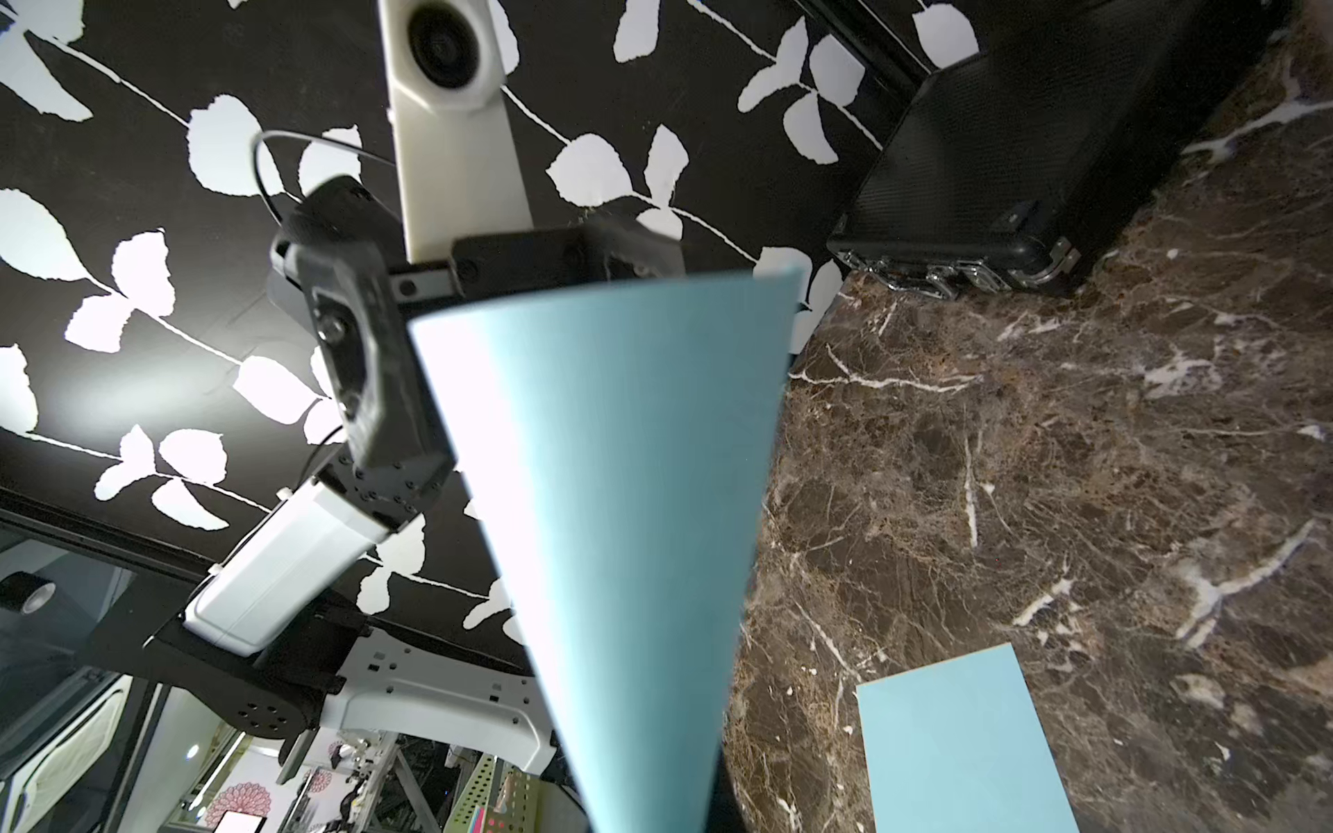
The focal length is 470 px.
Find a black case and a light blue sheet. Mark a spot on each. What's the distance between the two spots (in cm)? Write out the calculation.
Black case: at (1038, 137), depth ≈ 34.9 cm
Light blue sheet: at (960, 765), depth ≈ 27.8 cm
Difference across the image ≈ 40.5 cm
Depth difference = 34.9 - 27.8 = 7.1 cm
Distance = √(difference across the image² + depth difference²) = √(40.5² + 7.1²) = 41.1 cm
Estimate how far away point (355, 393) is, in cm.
16.8
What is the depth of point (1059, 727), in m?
0.246
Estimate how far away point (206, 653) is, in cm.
30.8
